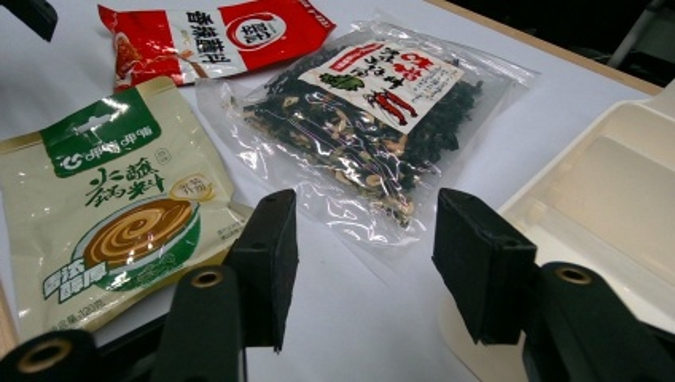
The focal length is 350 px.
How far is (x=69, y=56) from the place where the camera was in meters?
0.33

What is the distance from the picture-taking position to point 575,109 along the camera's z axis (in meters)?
0.32

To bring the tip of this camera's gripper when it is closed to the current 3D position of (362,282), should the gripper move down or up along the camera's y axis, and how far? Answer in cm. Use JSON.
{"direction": "down", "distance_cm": 4.3}

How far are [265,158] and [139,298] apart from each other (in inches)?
4.61

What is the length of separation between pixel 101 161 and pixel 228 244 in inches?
5.11

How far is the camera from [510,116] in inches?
11.95

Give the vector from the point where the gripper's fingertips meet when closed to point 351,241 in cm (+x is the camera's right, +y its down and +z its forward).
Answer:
(0.0, 2.2, 10.2)

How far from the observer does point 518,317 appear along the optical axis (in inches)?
2.92

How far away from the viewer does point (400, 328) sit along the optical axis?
0.18 metres

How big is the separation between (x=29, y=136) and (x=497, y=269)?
1.048 ft

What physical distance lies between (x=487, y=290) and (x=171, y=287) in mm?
174

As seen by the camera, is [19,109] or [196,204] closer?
[196,204]

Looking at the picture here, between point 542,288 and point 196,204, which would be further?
point 196,204

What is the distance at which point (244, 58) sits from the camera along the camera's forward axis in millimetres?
334

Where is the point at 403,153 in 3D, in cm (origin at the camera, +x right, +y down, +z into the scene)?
(4.6, -2.7, 23.7)

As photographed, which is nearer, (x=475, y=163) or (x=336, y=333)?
(x=336, y=333)

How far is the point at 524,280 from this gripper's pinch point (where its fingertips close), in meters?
0.05

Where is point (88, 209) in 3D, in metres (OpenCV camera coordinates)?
(-0.151, 0.010, 0.209)

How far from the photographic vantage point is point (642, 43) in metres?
1.31

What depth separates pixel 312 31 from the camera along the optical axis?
352mm

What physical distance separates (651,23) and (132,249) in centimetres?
178.5

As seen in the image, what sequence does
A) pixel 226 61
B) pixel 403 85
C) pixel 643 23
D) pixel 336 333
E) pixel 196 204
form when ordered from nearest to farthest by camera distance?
pixel 336 333 < pixel 196 204 < pixel 403 85 < pixel 226 61 < pixel 643 23

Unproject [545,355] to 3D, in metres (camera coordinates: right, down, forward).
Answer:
(0.039, 0.031, 0.065)

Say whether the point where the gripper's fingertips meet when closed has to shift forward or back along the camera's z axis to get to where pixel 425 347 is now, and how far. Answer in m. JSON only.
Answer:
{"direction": "forward", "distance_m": 0.064}

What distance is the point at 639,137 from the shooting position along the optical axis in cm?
21.8

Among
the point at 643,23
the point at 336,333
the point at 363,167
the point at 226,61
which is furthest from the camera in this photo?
the point at 643,23

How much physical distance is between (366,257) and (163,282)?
0.11 metres
